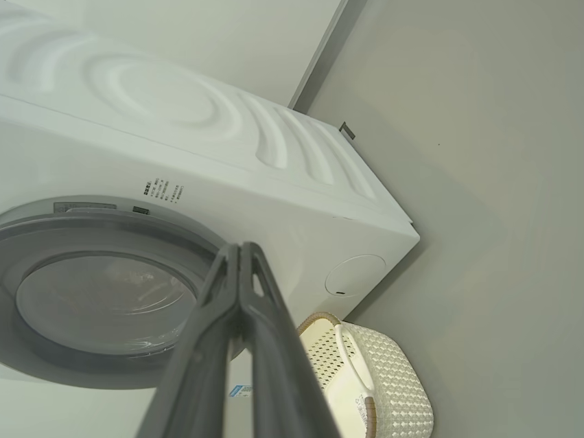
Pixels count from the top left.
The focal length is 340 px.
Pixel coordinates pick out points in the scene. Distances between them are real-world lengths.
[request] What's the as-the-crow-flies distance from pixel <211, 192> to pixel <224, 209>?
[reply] ~3.3 cm
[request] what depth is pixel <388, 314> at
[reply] ~66.1 cm
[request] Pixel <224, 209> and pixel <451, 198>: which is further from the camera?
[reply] pixel <451, 198>
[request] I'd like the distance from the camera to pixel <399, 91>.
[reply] ~78.9 cm
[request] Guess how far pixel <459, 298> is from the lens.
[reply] ~55.0 cm
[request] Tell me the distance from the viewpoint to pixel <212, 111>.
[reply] ~57.5 cm
